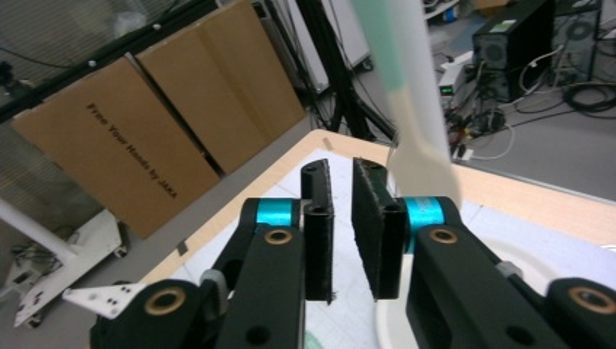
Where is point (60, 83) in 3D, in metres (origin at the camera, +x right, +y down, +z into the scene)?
(-0.812, -0.298, 1.026)

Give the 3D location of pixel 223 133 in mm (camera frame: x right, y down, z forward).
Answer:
(-566, -277, 2112)

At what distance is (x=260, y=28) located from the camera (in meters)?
2.035

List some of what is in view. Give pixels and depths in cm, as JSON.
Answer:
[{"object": "hanging mint-handled utensil", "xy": [407, 87], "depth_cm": 18.1}]

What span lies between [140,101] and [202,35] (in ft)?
1.743

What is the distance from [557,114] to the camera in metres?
1.362

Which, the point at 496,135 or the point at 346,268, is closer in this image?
the point at 346,268

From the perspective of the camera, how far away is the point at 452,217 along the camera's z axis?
0.267ft

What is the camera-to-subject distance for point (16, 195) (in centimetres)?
228.4

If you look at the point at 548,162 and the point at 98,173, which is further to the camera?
the point at 98,173

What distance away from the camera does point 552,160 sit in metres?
1.202

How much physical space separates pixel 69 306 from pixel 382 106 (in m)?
2.349

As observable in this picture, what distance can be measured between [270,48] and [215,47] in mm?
374

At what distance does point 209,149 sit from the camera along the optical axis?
82.86 inches

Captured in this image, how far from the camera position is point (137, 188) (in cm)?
194.9

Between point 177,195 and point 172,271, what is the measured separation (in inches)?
60.83

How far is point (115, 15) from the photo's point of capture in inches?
84.45

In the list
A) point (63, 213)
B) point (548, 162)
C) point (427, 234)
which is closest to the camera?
point (427, 234)
